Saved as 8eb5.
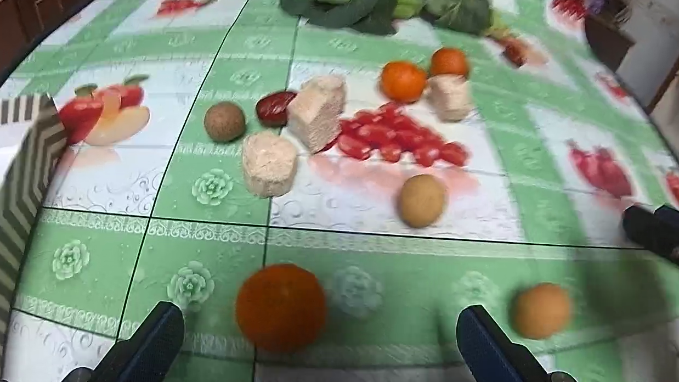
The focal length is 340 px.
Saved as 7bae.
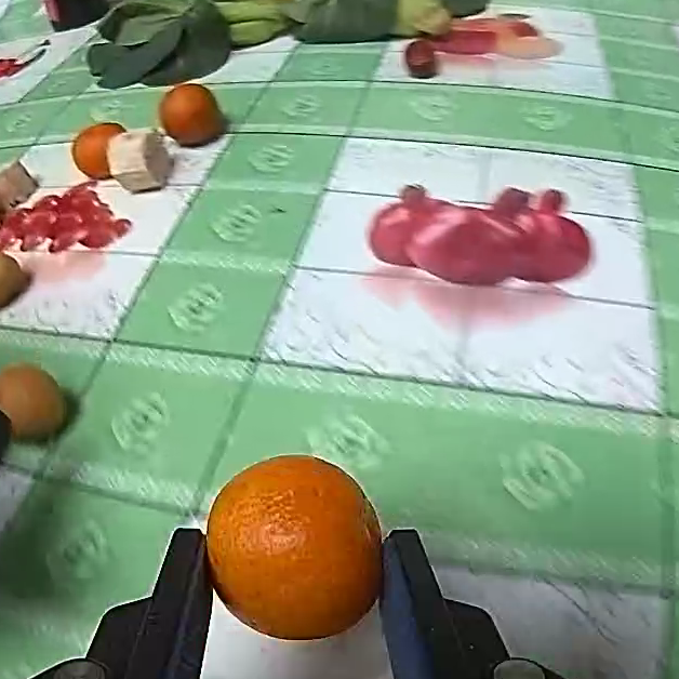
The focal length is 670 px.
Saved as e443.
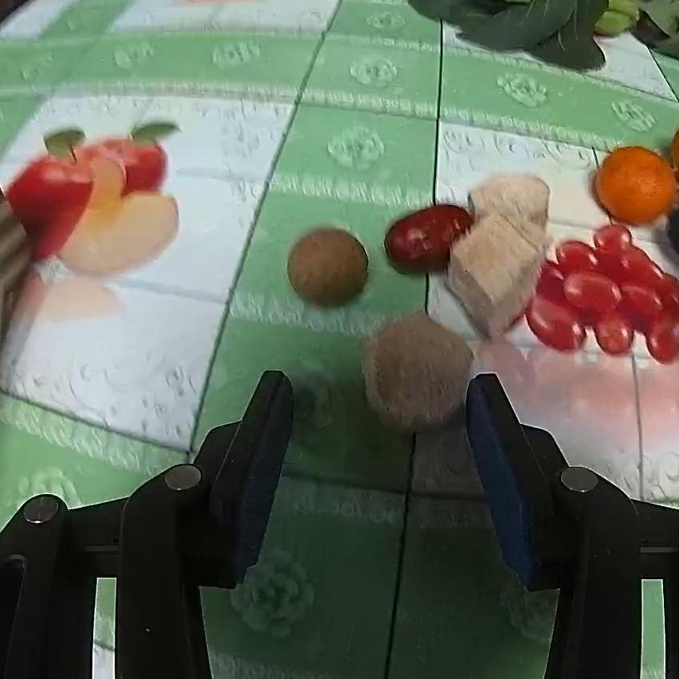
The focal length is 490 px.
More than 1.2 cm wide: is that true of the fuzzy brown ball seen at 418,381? Yes
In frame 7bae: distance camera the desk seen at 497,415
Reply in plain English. The camera sees the desk seen at 497,415 at a depth of 19.7 cm.
